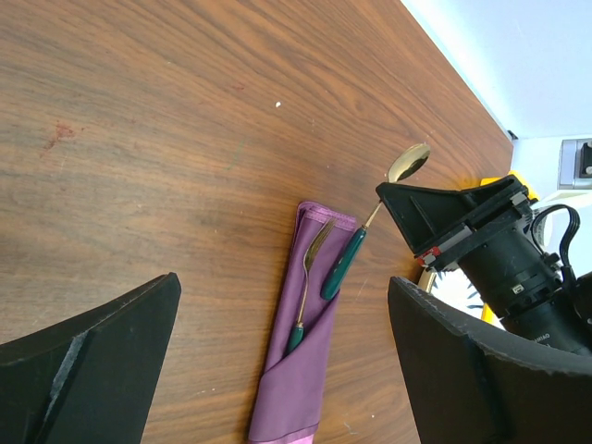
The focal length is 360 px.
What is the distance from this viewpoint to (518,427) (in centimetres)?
6.2

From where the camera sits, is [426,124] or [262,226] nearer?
[262,226]

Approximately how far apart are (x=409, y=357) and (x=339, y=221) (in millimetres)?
255

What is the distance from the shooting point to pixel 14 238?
7.88 inches

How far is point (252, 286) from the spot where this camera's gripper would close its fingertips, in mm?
184

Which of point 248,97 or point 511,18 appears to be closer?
point 248,97

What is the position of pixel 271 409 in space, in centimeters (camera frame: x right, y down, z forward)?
(-2.8, 16.7, 32.6)

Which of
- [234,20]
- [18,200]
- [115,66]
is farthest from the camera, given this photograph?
[234,20]

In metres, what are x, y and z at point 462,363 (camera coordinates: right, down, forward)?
(0.037, 0.032, 0.081)

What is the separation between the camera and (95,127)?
0.22 m

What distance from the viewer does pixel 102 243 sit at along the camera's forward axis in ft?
0.77

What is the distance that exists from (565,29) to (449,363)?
23.79 inches

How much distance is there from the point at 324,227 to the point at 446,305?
24.5 centimetres

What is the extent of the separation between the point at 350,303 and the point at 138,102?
311 mm

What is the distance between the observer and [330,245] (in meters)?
0.37

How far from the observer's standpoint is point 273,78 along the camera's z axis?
0.32 m

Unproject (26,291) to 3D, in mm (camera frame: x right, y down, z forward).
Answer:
(-160, 39, 206)

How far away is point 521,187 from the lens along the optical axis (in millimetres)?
273

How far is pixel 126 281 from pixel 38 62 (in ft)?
0.46

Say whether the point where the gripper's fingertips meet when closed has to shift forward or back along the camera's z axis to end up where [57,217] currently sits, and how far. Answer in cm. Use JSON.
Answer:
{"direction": "forward", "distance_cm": 6.6}

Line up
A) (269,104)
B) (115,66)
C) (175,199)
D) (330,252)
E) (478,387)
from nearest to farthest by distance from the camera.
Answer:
(478,387) < (115,66) < (175,199) < (269,104) < (330,252)

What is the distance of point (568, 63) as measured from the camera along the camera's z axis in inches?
22.28

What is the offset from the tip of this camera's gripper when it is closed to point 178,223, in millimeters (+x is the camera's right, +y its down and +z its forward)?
(-84, -26, 121)

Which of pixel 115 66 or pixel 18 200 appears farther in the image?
pixel 115 66

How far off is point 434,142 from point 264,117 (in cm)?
33.3

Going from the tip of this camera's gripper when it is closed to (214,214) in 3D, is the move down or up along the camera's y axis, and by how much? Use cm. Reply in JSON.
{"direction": "up", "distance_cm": 3.3}

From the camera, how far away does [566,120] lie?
749mm
